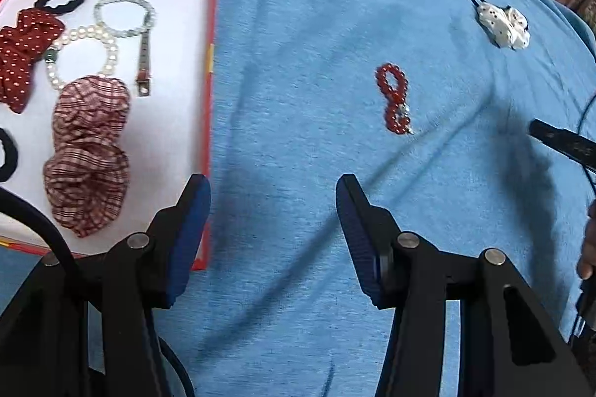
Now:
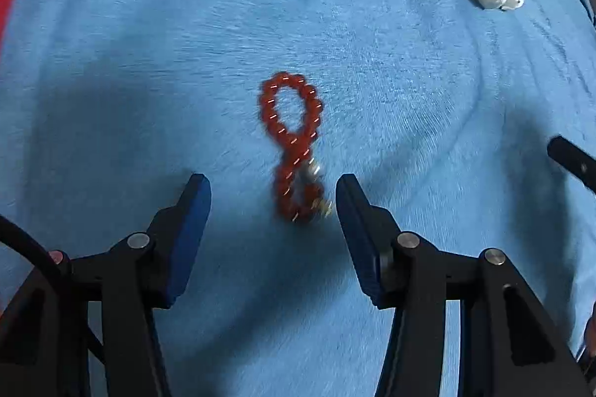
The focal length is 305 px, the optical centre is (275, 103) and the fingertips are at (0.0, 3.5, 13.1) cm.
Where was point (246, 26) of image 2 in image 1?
[369, 37]
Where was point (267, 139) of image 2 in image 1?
[382, 93]
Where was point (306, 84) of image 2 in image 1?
[399, 71]
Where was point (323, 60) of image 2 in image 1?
[405, 62]
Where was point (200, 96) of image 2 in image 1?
[349, 68]
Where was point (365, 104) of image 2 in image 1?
[427, 87]
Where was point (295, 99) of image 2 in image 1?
[393, 79]
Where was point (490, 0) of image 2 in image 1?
[504, 41]
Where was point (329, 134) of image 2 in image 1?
[410, 98]
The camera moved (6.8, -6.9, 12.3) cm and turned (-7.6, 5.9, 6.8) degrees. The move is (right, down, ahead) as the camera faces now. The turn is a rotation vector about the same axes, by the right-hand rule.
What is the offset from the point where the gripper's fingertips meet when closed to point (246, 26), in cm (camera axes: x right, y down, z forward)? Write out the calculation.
In image 1: (369, 37)
Lens distortion: too large to triangulate
Depth ~ 16.0 cm
Right of the camera = (x - centre x) * depth / focal length = (246 - 275) * 16.0 / 305 = -1.5 cm
Down from the camera = (y - centre y) * depth / focal length = (26 - 103) * 16.0 / 305 = -4.0 cm
From the fingertips = (right, down, depth) - fingertips = (-1.5, -4.0, 16.0) - (0.0, 3.5, 13.1) = (-1.5, -7.5, 2.9) cm
Is that point where the fingertips would close? no
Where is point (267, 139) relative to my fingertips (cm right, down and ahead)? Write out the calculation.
In image 1: (382, 93)
Lens distortion: small
With the camera's turn undone = (382, 93) rotated by (7.6, -5.9, -6.8) degrees = (345, 42)
Disparity in y = 42 - 139 = -97 px
Pixels from centre = 42 - 103 = -61 px
Depth = (focal length * move down - pixels from centre * move ahead) / disparity = (305 * (-6.9) - (-61) * 12.3) / (-97) = (-2104.5 - (-750.3)) / (-97) = -1354.2 / (-97) = 14.0 cm
Right of the camera = (x - centre x) * depth / focal length = (267 - 275) * 14.0 / 305 = -0.4 cm
Down from the camera = (y - centre y) * depth / focal length = (139 - 103) * 14.0 / 305 = 1.7 cm
From the fingertips = (right, down, depth) - fingertips = (-0.4, 1.7, 14.0) - (0.0, 3.5, 13.1) = (-0.4, -1.8, 0.9) cm
Is that point where the fingertips would close? maybe
